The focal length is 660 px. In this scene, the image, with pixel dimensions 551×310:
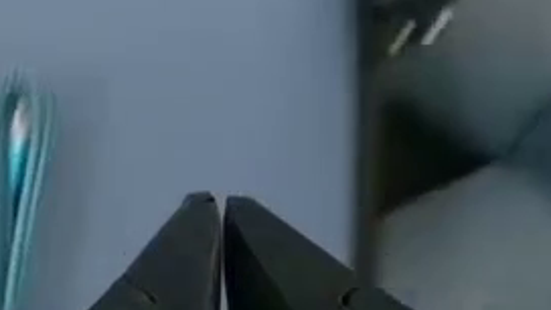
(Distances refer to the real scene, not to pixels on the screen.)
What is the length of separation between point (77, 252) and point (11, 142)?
0.05m

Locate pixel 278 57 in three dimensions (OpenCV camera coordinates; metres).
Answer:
(0.000, -0.046, 0.312)

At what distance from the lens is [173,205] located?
10.50 inches

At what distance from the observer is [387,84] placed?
36.5 centimetres

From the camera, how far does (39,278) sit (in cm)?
22.9

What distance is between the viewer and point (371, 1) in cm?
35.3

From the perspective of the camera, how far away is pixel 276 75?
0.31 m

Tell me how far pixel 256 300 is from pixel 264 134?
0.22 meters

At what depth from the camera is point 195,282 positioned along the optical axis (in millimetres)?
73

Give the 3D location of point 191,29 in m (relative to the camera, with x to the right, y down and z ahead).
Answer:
(-0.037, -0.055, 0.283)

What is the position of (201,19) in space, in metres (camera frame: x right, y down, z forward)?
(-0.033, -0.060, 0.287)

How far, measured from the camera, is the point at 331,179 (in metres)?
0.32

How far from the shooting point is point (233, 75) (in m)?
0.29

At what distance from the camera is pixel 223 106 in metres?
0.29

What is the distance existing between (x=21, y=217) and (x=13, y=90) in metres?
0.05
